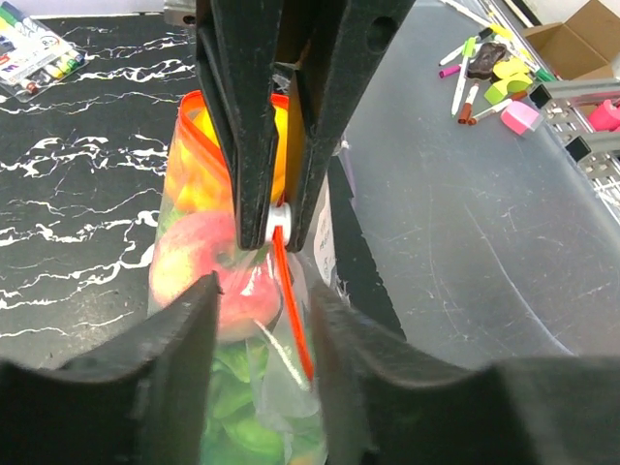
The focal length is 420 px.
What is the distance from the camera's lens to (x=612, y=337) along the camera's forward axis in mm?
527

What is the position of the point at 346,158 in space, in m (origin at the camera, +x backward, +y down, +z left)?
(-0.549, -0.095, -0.045)

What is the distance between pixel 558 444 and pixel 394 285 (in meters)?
0.454

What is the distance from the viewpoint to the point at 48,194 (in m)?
0.416

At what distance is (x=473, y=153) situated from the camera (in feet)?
2.021

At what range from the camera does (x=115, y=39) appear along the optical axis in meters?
0.543

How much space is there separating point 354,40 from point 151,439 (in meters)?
0.105

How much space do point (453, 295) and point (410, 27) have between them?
47.9 centimetres

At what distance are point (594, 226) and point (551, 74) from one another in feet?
0.989

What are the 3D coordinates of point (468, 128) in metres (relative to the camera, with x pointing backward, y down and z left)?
(-0.640, -0.152, -0.230)

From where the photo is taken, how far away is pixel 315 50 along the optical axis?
132 millimetres

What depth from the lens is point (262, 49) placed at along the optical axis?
111 mm

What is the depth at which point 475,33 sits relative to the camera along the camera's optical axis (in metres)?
0.764

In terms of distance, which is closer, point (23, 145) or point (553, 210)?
point (23, 145)

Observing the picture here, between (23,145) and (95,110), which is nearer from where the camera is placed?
(23,145)

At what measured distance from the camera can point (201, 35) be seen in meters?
0.140

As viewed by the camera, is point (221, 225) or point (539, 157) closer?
point (221, 225)
